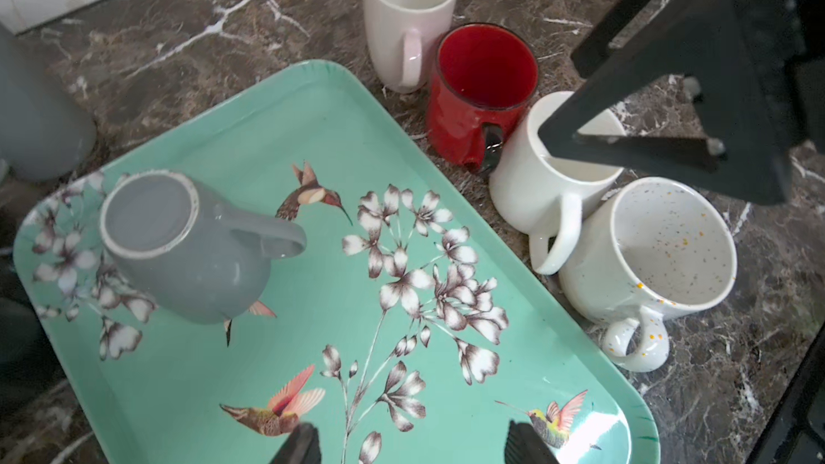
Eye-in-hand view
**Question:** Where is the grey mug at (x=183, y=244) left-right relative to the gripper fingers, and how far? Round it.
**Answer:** Maybe 13 cm to the left.

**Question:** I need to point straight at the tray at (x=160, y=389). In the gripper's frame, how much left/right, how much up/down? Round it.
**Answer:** Move 18 cm to the left and 13 cm down.

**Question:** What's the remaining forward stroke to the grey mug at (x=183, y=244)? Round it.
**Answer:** It's 12 cm.

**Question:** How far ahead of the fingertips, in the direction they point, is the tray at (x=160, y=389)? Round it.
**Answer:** Around 13 cm forward.

